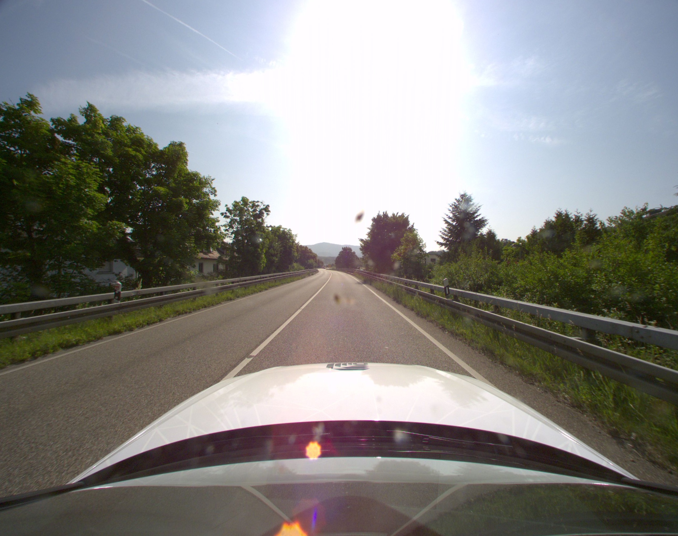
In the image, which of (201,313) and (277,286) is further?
(277,286)

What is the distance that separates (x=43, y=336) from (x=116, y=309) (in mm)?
1747

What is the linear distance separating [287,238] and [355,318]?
28.9 m

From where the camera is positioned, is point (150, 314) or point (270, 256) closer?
point (150, 314)

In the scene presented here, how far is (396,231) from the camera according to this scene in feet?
88.1

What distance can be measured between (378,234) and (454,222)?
1994 centimetres

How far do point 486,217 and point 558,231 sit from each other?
23745 mm

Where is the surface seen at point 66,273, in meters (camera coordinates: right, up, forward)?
(-8.46, -0.20, 7.74)

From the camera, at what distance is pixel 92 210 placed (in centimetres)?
812

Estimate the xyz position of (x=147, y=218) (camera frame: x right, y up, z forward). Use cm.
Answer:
(-871, 212, 1129)

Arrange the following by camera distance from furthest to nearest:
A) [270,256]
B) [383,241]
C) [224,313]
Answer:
[383,241], [270,256], [224,313]

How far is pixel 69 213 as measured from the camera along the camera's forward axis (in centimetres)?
743

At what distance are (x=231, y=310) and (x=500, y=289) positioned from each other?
898cm

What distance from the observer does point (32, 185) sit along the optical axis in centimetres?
752

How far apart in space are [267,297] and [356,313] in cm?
685

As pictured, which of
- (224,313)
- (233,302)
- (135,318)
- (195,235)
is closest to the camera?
(135,318)

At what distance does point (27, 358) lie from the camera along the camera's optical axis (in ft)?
14.7

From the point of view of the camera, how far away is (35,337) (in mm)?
5237

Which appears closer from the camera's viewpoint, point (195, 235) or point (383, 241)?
point (195, 235)

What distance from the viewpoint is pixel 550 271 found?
19.0 feet

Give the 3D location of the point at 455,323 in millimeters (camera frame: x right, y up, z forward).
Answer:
(2604, -1307, 5895)

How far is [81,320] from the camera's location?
5897mm

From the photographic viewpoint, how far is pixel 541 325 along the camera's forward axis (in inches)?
171
